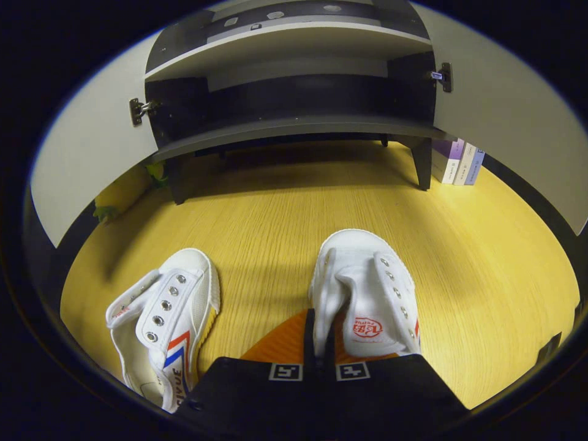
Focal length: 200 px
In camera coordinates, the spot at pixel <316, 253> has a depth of 21.8 cm.
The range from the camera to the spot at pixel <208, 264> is 18.4 cm.
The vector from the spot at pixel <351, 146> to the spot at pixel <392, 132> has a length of 28.5 cm.
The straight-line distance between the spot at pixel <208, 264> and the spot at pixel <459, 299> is 26.9 cm.
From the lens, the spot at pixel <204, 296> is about 15.4 cm away.
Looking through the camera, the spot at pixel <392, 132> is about 21.0 cm away.
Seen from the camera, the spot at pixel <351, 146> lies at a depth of 47.7 cm.
